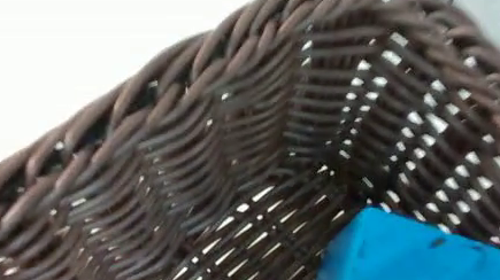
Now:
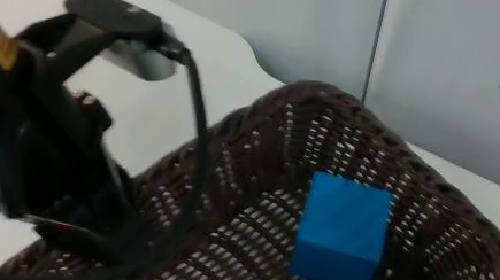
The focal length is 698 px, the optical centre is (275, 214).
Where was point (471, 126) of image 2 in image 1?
out of view
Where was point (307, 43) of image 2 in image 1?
out of view
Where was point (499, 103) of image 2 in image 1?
out of view
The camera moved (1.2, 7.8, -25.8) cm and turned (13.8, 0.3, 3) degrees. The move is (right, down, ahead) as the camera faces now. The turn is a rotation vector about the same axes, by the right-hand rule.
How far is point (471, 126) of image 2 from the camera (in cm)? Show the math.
Match in image 1: out of view, so can't triangulate
Depth ≈ 61.9 cm
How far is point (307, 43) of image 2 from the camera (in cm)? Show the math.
Match in image 1: out of view, so can't triangulate
Depth ≈ 64.9 cm
